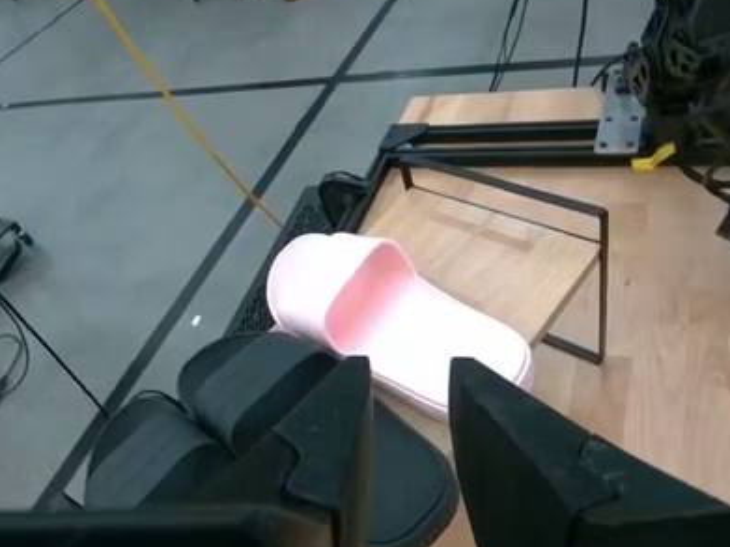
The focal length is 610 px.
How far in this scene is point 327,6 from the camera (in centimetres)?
360.1

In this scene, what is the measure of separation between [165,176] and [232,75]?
86.1 centimetres

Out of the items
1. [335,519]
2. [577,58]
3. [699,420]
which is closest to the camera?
[335,519]

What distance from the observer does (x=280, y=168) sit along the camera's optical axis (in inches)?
99.61

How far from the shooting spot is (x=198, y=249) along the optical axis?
2.299m

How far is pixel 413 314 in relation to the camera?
44.8 cm

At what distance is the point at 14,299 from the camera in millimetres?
2428

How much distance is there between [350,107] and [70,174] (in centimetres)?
147.9

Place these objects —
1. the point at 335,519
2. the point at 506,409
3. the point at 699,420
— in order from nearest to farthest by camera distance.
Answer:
the point at 335,519 → the point at 506,409 → the point at 699,420

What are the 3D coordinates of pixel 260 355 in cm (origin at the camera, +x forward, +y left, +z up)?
(43.7, 7.6, -6.0)

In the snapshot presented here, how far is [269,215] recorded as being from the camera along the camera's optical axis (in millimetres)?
2327

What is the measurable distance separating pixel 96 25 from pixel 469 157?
472.1cm

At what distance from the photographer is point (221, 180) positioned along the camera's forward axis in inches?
102.23

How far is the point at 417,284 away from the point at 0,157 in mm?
3695

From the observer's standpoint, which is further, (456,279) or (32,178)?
(32,178)

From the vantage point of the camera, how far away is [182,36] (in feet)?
12.858

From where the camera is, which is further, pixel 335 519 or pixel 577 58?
pixel 577 58

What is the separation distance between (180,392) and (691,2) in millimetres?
537

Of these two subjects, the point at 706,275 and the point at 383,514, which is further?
the point at 706,275

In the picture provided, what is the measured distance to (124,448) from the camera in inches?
15.74

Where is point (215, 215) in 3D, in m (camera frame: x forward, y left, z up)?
(2.431, 0.602, 0.232)

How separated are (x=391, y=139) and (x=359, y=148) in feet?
5.251

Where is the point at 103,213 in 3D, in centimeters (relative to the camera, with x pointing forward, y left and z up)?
(268.7, 117.0, 26.7)
